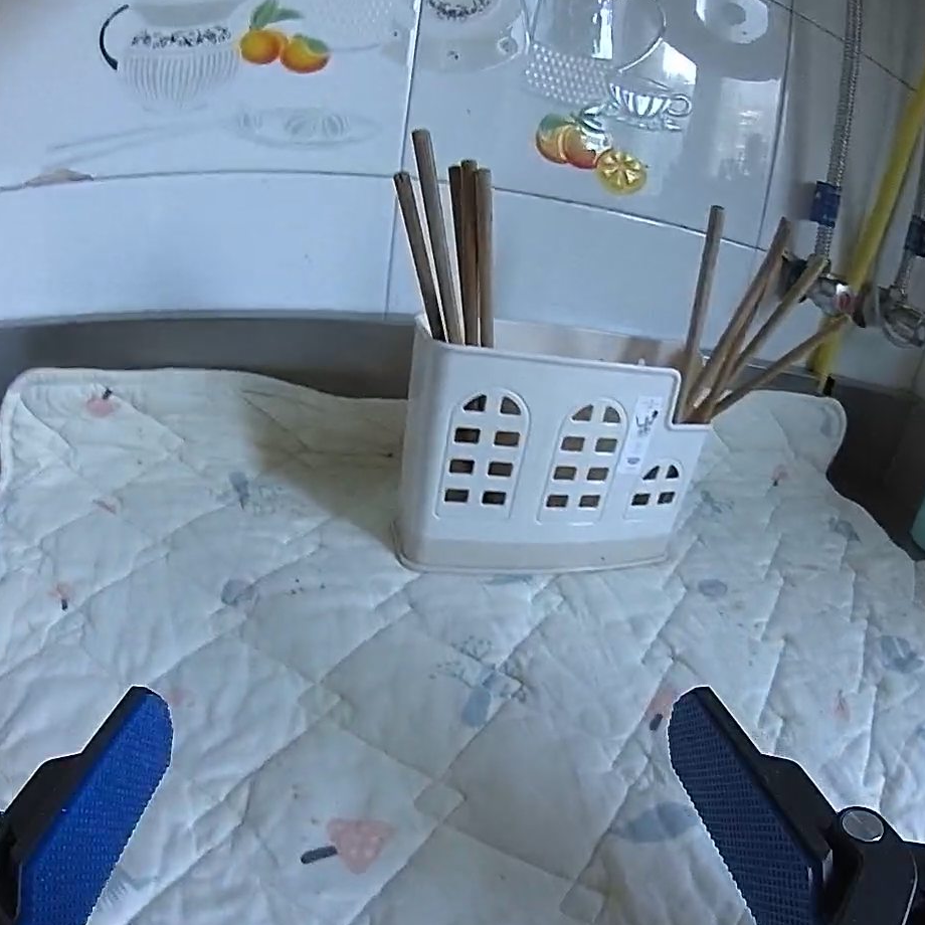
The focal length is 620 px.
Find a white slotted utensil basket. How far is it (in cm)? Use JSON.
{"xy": [540, 459], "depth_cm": 34.9}
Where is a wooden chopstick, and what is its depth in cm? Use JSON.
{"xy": [405, 182], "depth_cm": 24.2}
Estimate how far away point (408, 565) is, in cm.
38.2
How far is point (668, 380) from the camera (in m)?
0.335
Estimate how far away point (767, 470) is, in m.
0.557
